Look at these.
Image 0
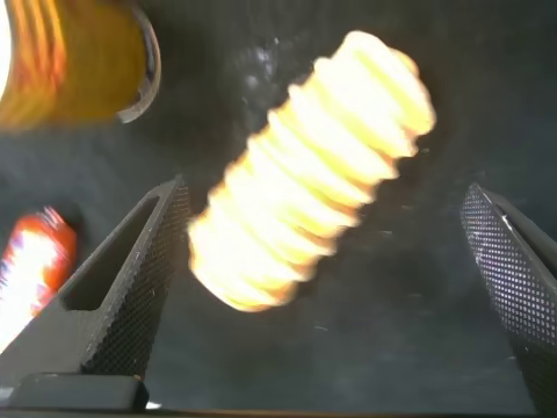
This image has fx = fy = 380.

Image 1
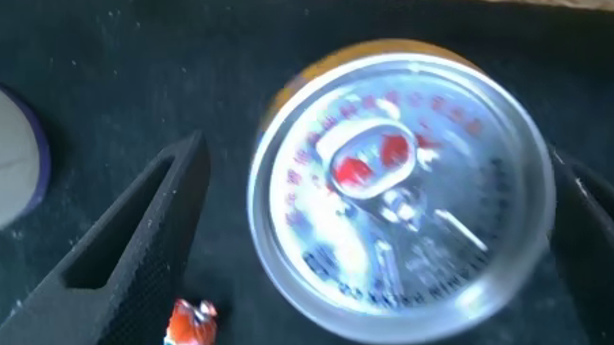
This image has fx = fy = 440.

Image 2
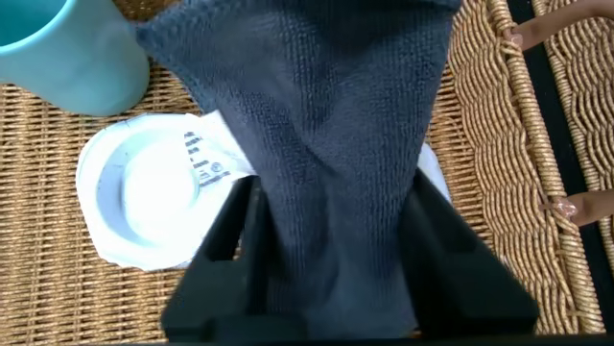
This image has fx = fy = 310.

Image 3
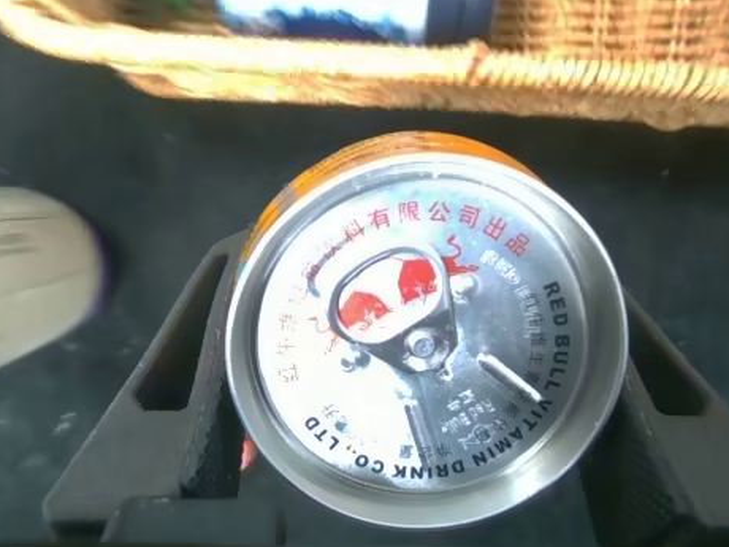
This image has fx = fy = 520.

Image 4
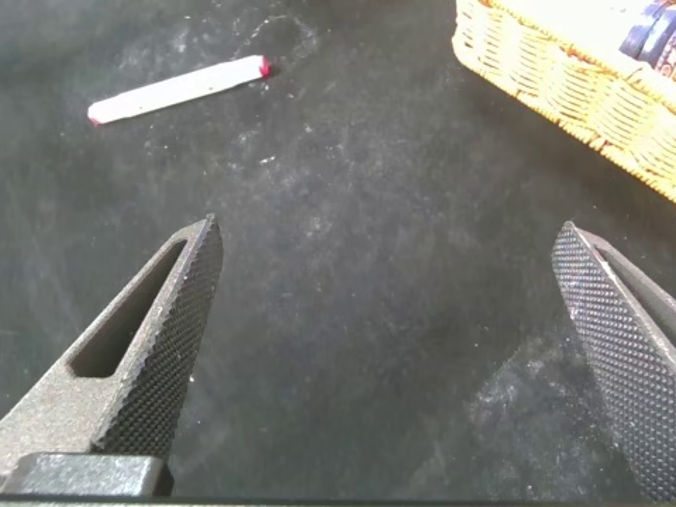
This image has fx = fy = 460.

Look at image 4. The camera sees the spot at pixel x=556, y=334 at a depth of 232 mm.
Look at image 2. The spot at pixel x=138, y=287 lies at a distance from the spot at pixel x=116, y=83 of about 137 mm.
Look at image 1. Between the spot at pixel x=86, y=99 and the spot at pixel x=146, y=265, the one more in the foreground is the spot at pixel x=146, y=265.
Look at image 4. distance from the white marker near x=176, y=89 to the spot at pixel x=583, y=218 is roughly 306 mm
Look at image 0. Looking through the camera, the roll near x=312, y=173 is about 163 mm away.
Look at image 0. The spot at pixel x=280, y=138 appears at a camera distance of 167 mm.
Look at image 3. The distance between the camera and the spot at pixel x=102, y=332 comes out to 216 mm.
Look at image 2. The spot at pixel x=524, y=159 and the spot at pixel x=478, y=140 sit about 43 mm from each other.
